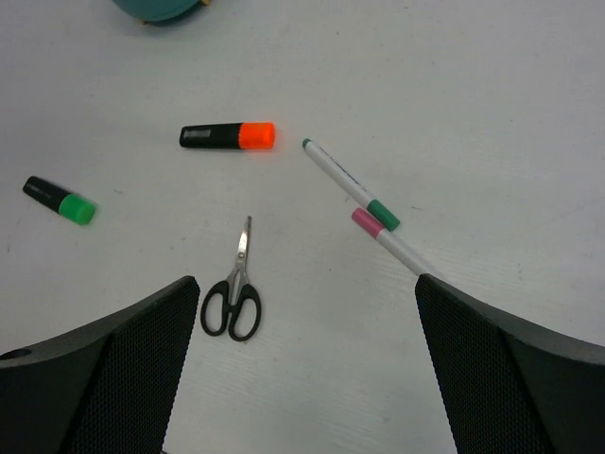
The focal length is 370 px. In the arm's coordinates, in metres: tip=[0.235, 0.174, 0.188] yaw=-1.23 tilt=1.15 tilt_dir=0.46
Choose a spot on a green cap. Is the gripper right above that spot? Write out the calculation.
Green cap: pixel (77, 208)
Going straight down, the gripper lands at: (363, 306)
Gap right in the picture ≈ -0.304 m
Gap up in the picture ≈ 0.106 m
Picture right, in the arm's axes = (cos(yaw), sin(yaw)) = (cos(-1.23), sin(-1.23)) = (0.334, -0.942)
Picture up, in the arm's axes = (-sin(yaw), cos(yaw)) = (0.942, 0.334)
Move = gap right × picture right + gap up × picture up = -0.304 × (0.334, -0.942) + 0.106 × (0.942, 0.334) = (-0.002, 0.322) m
Target = tip + move = (0.235, 0.174) + (-0.002, 0.322) = (0.233, 0.496) m
Length of the move = √((-0.002)² + 0.322²) = 0.322 m
Lined up (within 0.02 m)? 0.322 ≥ 0.02, so no
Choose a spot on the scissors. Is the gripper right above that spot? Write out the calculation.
Scissors: pixel (247, 292)
Going straight down, the gripper lands at: (363, 306)
Gap right in the picture ≈ -0.105 m
Gap up in the picture ≈ 0.014 m
Picture right, in the arm's axes = (cos(yaw), sin(yaw)) = (cos(-1.23), sin(-1.23)) = (0.334, -0.942)
Picture up, in the arm's axes = (-sin(yaw), cos(yaw)) = (0.942, 0.334)
Move = gap right × picture right + gap up × picture up = -0.105 × (0.334, -0.942) + 0.014 × (0.942, 0.334) = (-0.022, 0.104) m
Target = tip + move = (0.235, 0.174) + (-0.022, 0.104) = (0.213, 0.278) m
Length of the move = √((-0.022)² + 0.104²) = 0.106 m
Lined up (within 0.02 m)? 0.106 ≥ 0.02, so no
